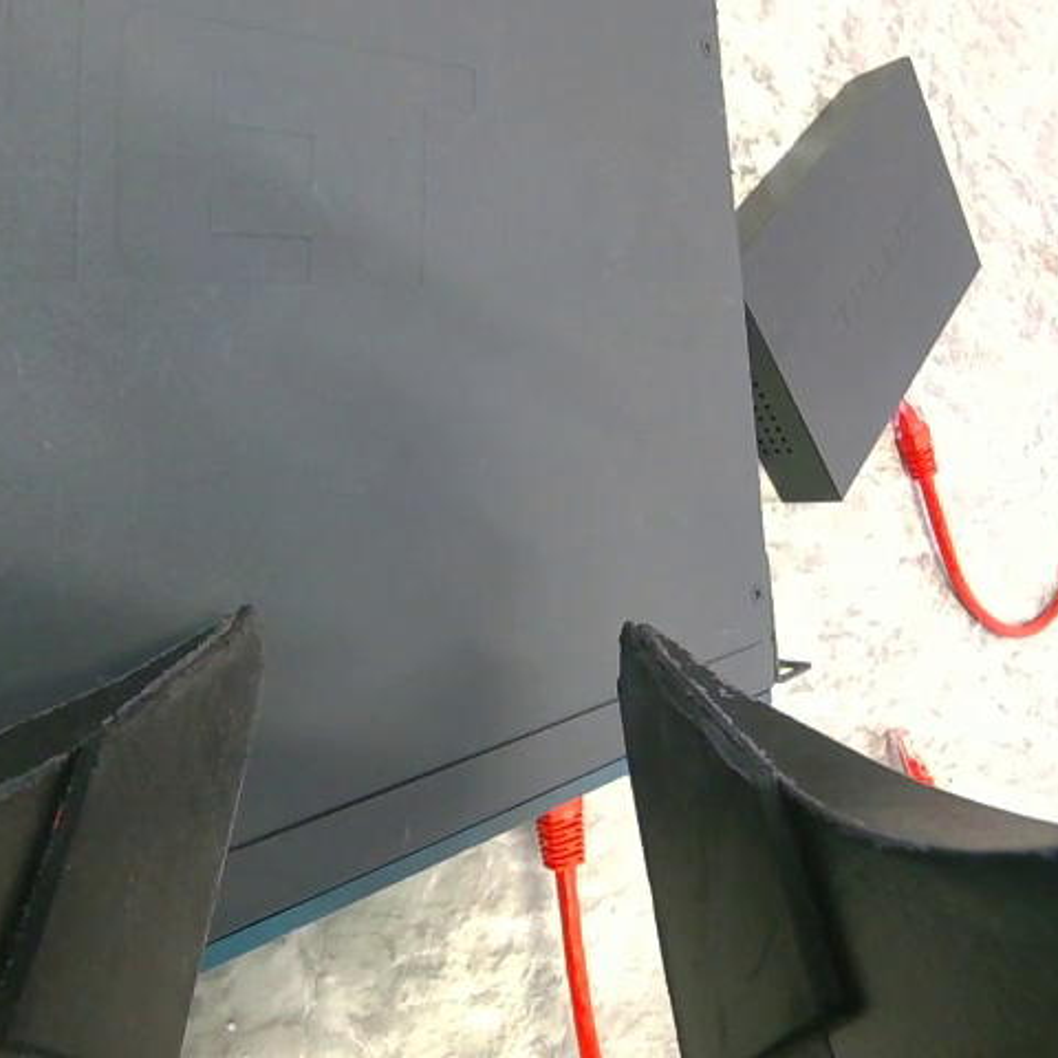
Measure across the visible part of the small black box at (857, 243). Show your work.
True size ≈ 14.4 cm
Endpoints: (844, 88), (875, 439)
Size in the image = √((875 - 844)² + (439 - 88)²) = 352 px
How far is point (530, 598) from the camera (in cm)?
20.1
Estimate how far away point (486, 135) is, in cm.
19.3
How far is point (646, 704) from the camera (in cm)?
12.8
